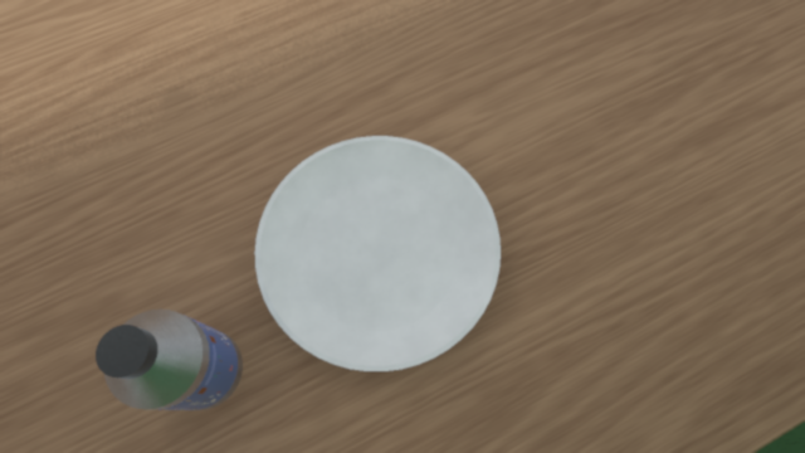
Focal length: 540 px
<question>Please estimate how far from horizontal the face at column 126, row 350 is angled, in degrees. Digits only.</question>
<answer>0</answer>
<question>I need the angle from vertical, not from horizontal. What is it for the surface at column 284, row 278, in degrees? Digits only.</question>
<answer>64</answer>
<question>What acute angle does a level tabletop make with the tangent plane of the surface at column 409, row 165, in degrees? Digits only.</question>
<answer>26</answer>
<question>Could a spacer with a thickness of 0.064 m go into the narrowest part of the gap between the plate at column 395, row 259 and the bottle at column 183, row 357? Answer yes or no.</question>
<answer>no</answer>
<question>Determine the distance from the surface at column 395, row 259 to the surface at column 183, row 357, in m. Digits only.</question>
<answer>0.193</answer>
